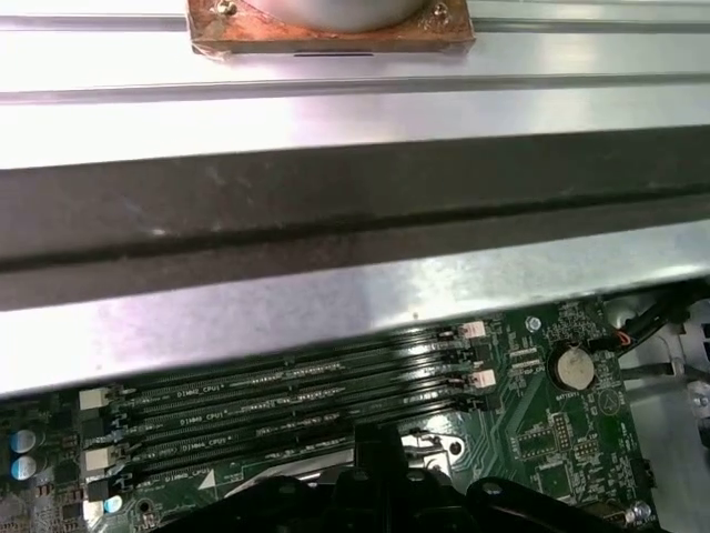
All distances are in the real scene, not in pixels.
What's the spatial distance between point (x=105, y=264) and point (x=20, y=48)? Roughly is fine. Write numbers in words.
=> twenty-four centimetres
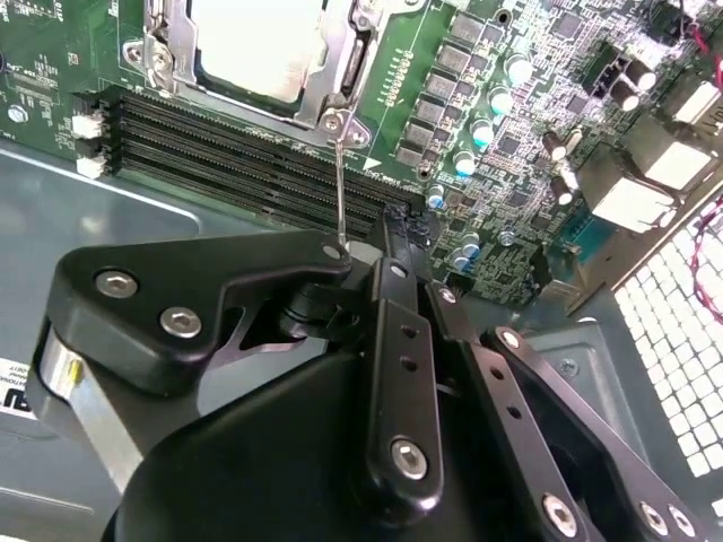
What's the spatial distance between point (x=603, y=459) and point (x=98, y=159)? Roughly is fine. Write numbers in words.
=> twenty-one centimetres
